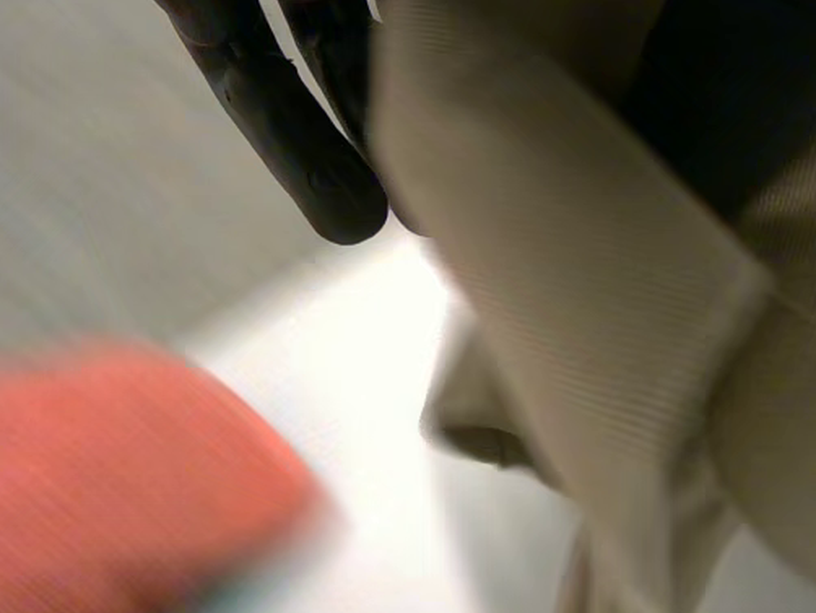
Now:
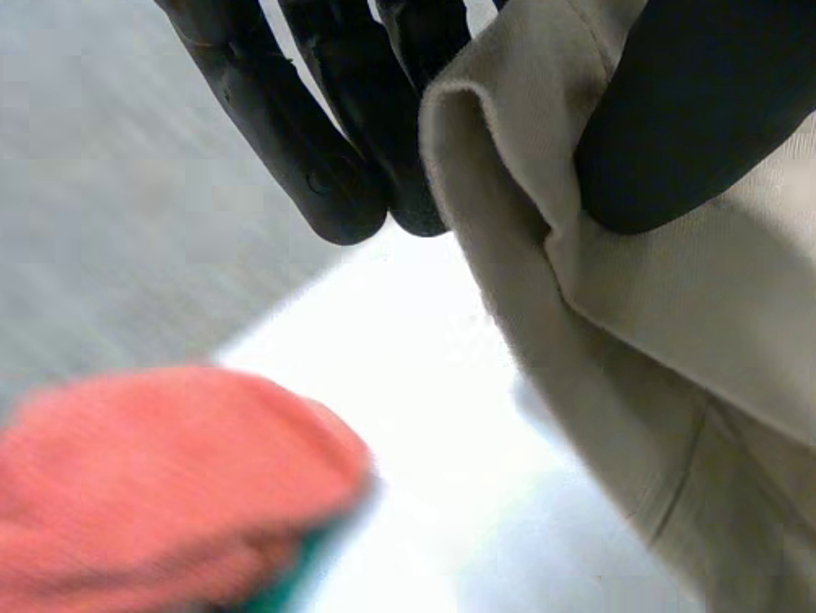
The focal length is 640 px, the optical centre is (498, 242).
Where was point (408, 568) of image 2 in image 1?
out of view
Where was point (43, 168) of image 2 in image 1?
[73, 130]
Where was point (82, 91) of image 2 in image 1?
[117, 52]
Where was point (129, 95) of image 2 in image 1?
[165, 58]
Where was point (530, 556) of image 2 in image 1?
out of view
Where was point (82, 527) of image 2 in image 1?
out of view
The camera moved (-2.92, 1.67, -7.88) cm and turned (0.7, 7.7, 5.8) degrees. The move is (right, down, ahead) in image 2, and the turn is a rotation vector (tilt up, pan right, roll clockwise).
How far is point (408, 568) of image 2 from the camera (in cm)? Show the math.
Match in image 1: out of view, so can't triangulate
Estimated depth ≈ 31.6 cm
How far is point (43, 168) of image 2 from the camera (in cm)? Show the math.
Match in image 1: (73, 130)
Lens distortion: small
With the camera's turn undone = (73, 130) rotated by (-0.7, -7.7, -5.8) degrees = (-73, 179)
Parallax in x = -73 − 43 = -116 px
Pixels from centre = -73 − 498 = -571 px
Depth = (focal length × move right − pixels from centre × move ahead) / parallax = (640 × (-2.92) − (-571) × (-7.88)) / (-116) = (-1868.8 − 4499.48) / (-116) = -6368.28 / (-116) = 54.9 cm
